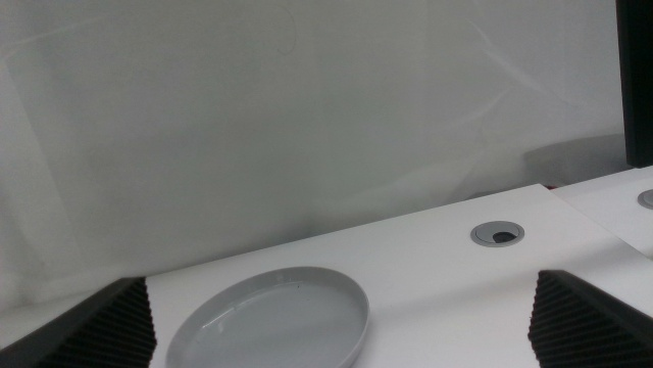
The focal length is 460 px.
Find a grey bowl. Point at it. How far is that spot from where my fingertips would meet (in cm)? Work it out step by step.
Where the fingertips would meet: pixel (352, 306), depth ≈ 11.9 cm
Grey bowl: pixel (271, 317), depth ≈ 46.2 cm
Forward = object depth - fingertip depth = 46.2 - 11.9 = 34.3 cm
Right of the fingertips ≈ -6.1 cm
Down from the fingertips ≈ 10.2 cm
Distance = sqrt(forward^2 + right^2 + down^2) = sqrt(34.3^2 + (-6.1)^2 + 10.2^2) = 36.3 cm
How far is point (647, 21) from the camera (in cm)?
38.6
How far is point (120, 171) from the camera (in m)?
0.576
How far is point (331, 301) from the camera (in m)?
0.466
